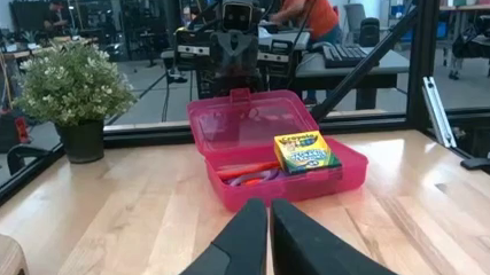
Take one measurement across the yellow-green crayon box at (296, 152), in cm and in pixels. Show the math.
True size: about 7.5 cm
Endpoints: (277, 156), (328, 147)
Apparent size = sqrt((328 - 277)^2 + (156 - 147)^2) = 52 px
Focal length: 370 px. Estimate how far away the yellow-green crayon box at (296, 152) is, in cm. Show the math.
Distance from the camera = focal length * true size / apparent size = 370 * 7.5 / 52 = 53.4 cm
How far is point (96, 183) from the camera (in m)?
0.60
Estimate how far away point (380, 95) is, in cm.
116.4
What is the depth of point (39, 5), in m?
4.39
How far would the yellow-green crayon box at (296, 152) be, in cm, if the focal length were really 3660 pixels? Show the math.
Distance from the camera = focal length * true size / apparent size = 3660 * 7.5 / 52 = 527.9 cm
